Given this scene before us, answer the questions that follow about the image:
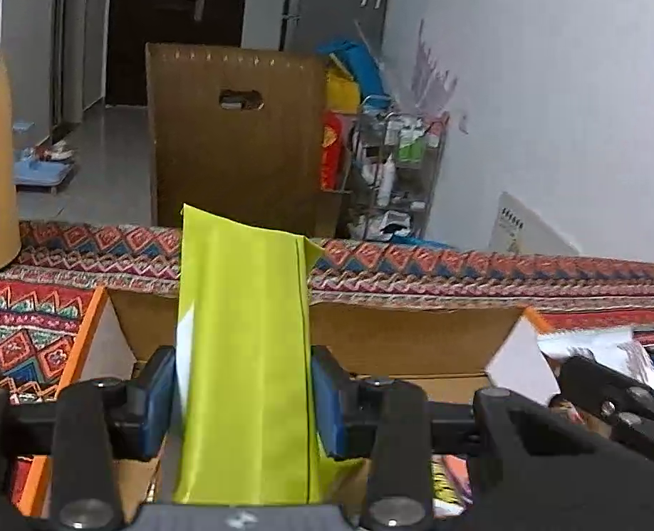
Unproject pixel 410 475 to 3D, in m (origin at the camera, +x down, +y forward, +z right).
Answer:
(0.031, 0.074, 0.013)

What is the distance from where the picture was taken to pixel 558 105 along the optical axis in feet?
4.239

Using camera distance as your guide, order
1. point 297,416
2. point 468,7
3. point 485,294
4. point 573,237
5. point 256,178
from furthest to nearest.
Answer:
point 468,7 → point 573,237 → point 256,178 → point 485,294 → point 297,416

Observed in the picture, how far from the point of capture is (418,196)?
2155 millimetres

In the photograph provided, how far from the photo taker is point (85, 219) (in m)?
2.246

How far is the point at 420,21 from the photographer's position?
7.400ft

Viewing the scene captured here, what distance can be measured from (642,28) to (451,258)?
2.658 ft

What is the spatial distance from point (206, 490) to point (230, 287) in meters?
0.061

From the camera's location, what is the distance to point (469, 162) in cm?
181.3

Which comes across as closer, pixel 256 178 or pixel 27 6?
pixel 256 178

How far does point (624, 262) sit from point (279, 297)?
72.7 centimetres

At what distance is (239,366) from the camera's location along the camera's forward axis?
0.135m

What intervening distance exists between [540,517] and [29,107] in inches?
126.69

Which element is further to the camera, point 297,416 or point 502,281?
point 502,281

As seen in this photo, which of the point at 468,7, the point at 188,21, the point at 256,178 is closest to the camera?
the point at 256,178

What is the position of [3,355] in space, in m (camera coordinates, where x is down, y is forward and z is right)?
(0.073, 0.346, -0.241)

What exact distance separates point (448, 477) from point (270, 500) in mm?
212

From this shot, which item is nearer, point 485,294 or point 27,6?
point 485,294

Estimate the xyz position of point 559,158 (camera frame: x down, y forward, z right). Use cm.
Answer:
(-26.9, 129.8, 62.3)

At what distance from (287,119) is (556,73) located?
0.769 meters

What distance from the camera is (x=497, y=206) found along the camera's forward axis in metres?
1.617

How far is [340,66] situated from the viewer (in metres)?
2.587

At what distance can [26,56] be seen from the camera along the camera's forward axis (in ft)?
7.886
